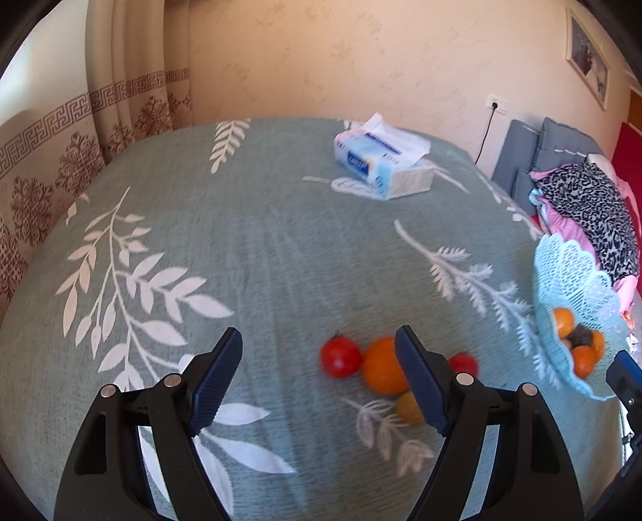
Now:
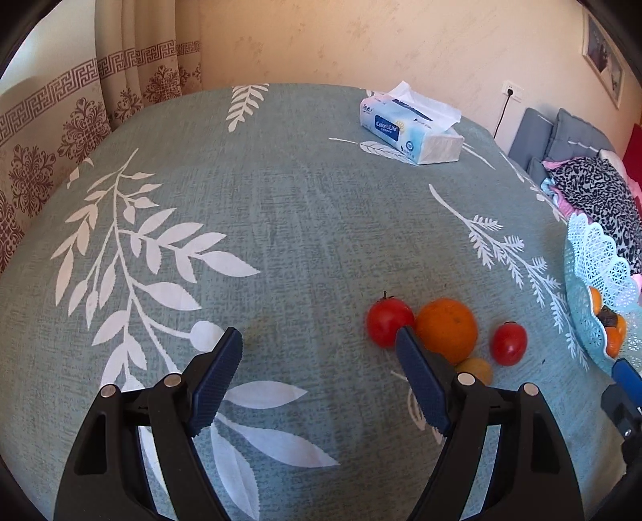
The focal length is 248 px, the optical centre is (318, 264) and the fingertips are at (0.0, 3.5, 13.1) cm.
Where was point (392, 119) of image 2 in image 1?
[362, 156]
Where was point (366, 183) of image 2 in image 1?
[332, 224]
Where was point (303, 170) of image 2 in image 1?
[275, 216]
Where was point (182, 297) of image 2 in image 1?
[172, 334]
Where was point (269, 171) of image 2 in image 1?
[244, 217]
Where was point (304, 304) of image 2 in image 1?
[270, 341]
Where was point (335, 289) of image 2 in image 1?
[296, 328]
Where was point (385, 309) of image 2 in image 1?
[336, 346]
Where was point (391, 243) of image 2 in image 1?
[350, 283]
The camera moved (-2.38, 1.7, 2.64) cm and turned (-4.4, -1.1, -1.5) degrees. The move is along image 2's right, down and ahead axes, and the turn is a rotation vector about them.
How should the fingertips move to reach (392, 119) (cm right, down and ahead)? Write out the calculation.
Match in image 1: (362, 156)
Lens distortion: too large to triangulate
Estimated depth ≈ 25.6 cm
Right of the camera ≈ 9.1 cm
Down from the camera ≈ -17.8 cm
Offset = (right, down, depth) − fingertips = (9.1, -17.8, 25.6) − (0.0, 3.5, 13.1) = (9.1, -21.3, 12.5) cm
If I closed now, would that point be between the fingertips? no
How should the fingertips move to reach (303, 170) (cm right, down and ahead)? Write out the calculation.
Match in image 1: (275, 216)
Lens distortion: too large to triangulate
Estimated depth ≈ 22.2 cm
Right of the camera ≈ -1.3 cm
Down from the camera ≈ -8.9 cm
Offset = (right, down, depth) − fingertips = (-1.3, -8.9, 22.2) − (0.0, 3.5, 13.1) = (-1.3, -12.4, 9.1) cm
If I closed now, would that point be between the fingertips? no
